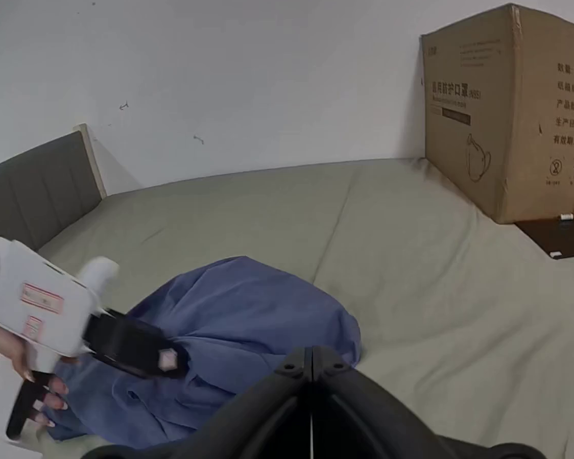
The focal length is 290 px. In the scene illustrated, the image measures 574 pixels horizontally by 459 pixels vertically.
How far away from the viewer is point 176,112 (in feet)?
3.607

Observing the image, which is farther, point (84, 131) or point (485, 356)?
point (84, 131)

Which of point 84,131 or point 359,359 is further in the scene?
point 84,131

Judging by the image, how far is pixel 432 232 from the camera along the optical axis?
22.12 inches

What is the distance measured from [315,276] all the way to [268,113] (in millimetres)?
800

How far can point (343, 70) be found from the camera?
3.173ft

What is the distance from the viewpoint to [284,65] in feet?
3.218

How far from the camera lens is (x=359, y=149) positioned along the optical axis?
110.5 cm

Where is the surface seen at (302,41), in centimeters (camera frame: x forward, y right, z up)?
(93.0, 4.7, 69.8)

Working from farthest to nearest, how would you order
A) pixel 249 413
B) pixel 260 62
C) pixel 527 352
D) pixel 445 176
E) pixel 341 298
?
pixel 260 62, pixel 445 176, pixel 341 298, pixel 527 352, pixel 249 413

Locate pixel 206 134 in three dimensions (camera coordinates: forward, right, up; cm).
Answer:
(113.5, -33.6, 39.1)

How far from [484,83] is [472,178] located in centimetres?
25.9

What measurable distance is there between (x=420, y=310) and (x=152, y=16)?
53.14 inches

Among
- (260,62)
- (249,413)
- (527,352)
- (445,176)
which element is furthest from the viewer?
(260,62)

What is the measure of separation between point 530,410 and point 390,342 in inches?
7.98

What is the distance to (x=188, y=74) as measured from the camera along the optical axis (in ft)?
3.354

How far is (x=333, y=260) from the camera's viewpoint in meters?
0.527

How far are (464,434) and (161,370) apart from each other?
0.310 m

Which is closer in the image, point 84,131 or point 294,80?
point 294,80

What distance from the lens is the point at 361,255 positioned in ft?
1.746

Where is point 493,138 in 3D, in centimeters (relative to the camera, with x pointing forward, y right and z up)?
(54.0, 47.6, 21.6)

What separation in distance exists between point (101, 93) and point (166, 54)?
14.92 inches

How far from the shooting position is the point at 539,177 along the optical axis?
48.6 centimetres
